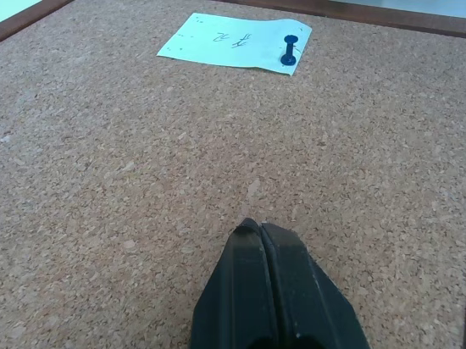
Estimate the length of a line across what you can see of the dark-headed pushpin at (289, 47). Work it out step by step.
Real span: about 1.4 cm
Opposite edges: (288, 65), (290, 35)
Span in the image = sqrt((290 - 288)^2 + (65 - 35)^2) = 30 px
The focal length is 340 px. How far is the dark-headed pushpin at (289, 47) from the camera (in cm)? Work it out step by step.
Depth = focal length * real span / span in the image = 340 * 1.4 / 30 = 15.9 cm
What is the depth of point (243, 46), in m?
0.182
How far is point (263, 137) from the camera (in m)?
0.135
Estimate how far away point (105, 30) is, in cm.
20.2
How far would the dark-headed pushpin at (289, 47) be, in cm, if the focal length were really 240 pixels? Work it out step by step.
Depth = focal length * real span / span in the image = 240 * 1.4 / 30 = 11.2 cm
